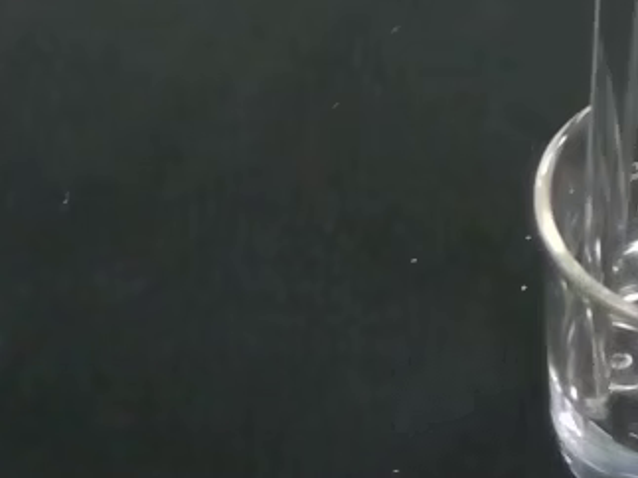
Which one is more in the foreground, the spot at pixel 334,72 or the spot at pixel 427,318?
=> The spot at pixel 427,318
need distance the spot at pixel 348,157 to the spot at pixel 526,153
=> 5.8 cm
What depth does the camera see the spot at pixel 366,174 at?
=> 38.9 cm
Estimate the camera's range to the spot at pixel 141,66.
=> 43.6 cm
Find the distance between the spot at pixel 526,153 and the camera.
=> 38.4 cm
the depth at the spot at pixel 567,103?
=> 39.4 cm
